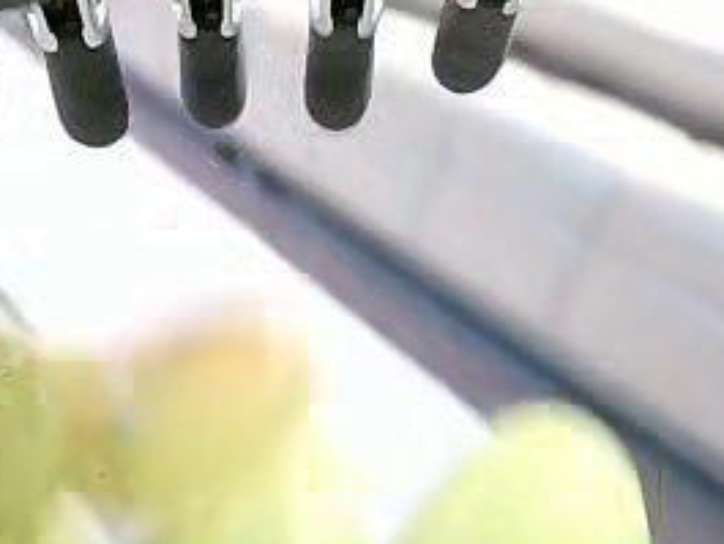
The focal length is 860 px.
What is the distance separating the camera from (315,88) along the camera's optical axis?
194 millimetres

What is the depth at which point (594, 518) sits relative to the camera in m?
0.113

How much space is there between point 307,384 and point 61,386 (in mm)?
42

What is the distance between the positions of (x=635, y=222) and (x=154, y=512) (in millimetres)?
1048

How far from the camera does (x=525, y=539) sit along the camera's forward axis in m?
0.109

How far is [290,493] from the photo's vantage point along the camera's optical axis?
0.118 metres

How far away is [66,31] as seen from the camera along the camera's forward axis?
17.0 centimetres

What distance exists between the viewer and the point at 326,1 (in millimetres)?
172

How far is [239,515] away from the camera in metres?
0.115

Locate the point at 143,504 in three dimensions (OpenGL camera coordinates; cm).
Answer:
(-3.2, -3.5, -12.5)

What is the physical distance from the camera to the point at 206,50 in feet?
0.613

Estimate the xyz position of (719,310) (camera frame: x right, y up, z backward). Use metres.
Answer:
(0.404, -0.046, -1.044)

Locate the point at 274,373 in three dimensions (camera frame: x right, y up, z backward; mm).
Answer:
(-15, -17, -145)

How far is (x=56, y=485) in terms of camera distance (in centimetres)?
12.6
